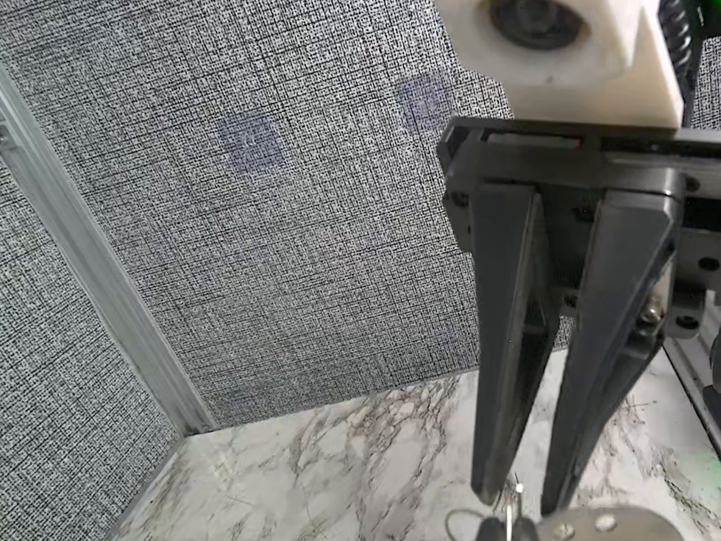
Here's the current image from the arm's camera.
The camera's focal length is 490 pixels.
Is the gap between the camera and the spot at (445, 308) smaller than 2000 millimetres?
1: Yes
2: No
=> 1
i need the depth for the spot at (435, 55)
1: 312 millimetres
2: 593 millimetres
3: 164 millimetres
=> 2
For this image, determine the depth of the spot at (427, 392).
1: 1304 millimetres
2: 686 millimetres
3: 361 millimetres
4: 2478 millimetres
=> 2
What is the distance between the spot at (421, 303) and the spot at (405, 448), measured point to point?
1: 55 millimetres
2: 106 millimetres
3: 204 millimetres
4: 28 millimetres
=> 3
Could you check if the spot at (405, 448) is closer to the camera than 280 millimetres?
1: No
2: Yes
=> 1
How far is the spot at (427, 392) from the spot at (445, 308)?
1: 256 millimetres
2: 118 millimetres
=> 2
In terms of distance to the camera, which is greater: the spot at (229, 246) or the spot at (719, 381)?
1: the spot at (719, 381)
2: the spot at (229, 246)
=> 2
Please verify whether the lens is less than 2000 millimetres from the spot at (421, 303).
1: No
2: Yes
=> 2
